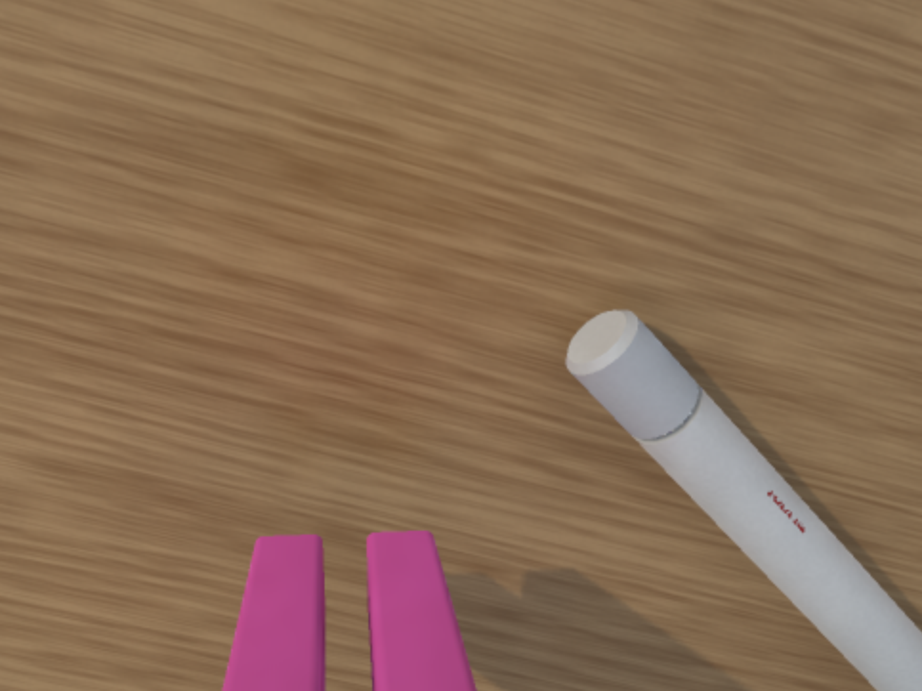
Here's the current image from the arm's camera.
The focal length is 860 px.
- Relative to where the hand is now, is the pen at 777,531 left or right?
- Right.
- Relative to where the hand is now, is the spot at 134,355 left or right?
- Left.
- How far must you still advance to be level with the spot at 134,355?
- Roughly 1.7 centimetres.
